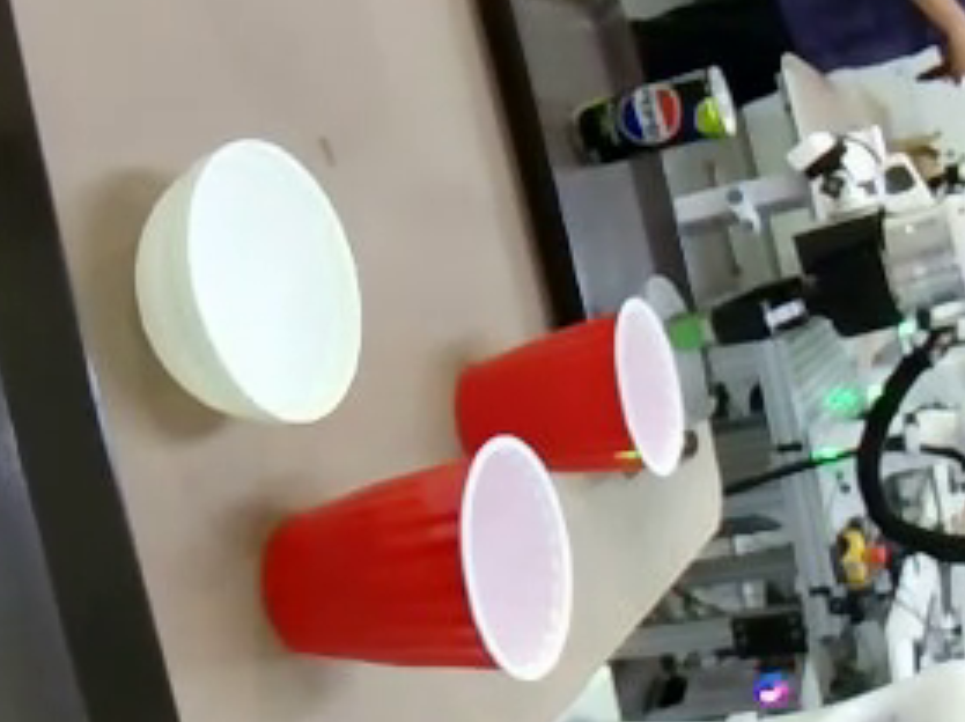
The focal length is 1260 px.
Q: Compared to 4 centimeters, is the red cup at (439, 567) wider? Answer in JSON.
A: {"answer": true}
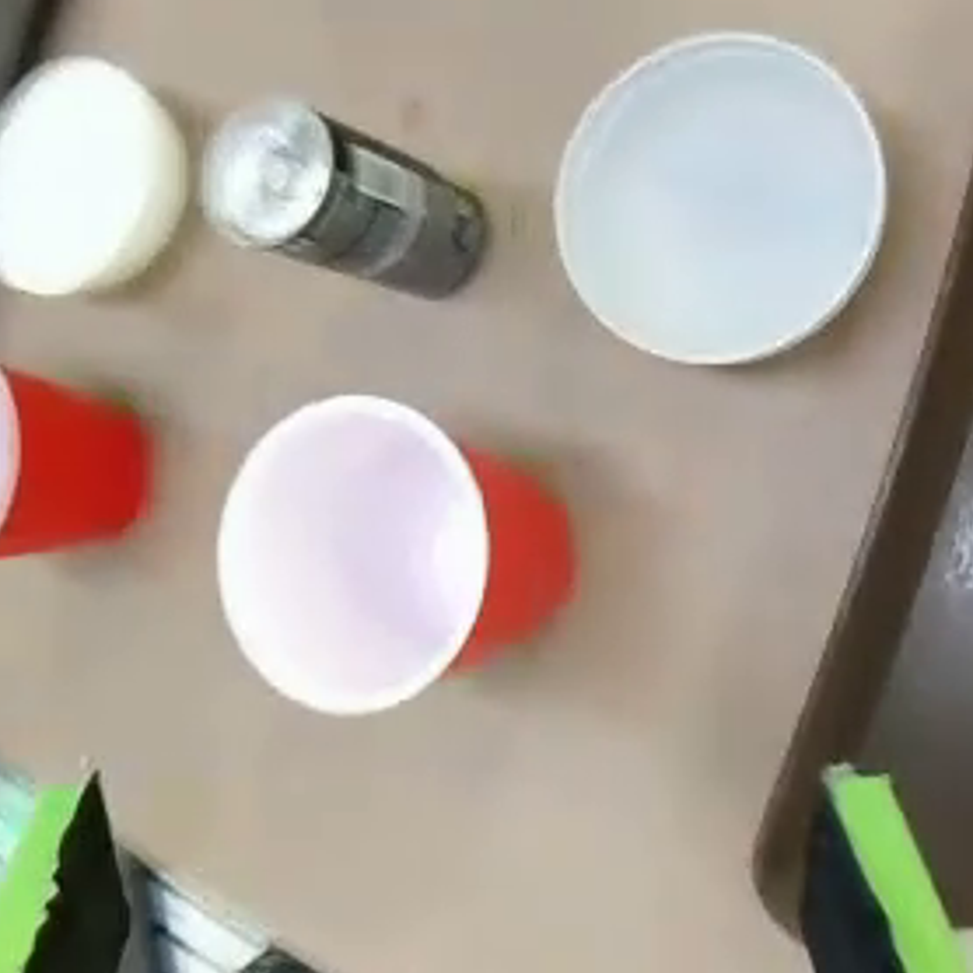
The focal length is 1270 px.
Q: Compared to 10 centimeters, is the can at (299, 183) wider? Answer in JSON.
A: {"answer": false}
